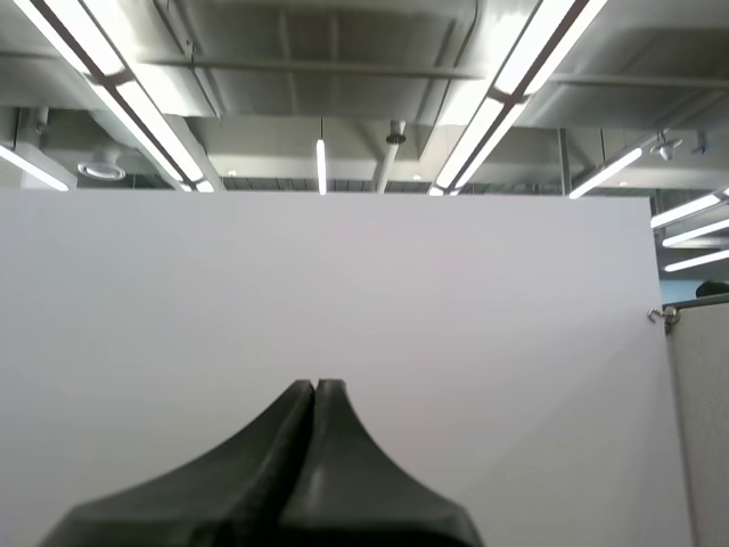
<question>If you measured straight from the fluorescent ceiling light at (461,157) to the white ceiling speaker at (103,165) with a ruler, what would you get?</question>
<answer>2.08 m</answer>
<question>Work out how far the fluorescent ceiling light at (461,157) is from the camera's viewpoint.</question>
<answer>1.82 m</answer>
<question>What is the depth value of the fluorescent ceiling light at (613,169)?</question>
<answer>2.52 m</answer>
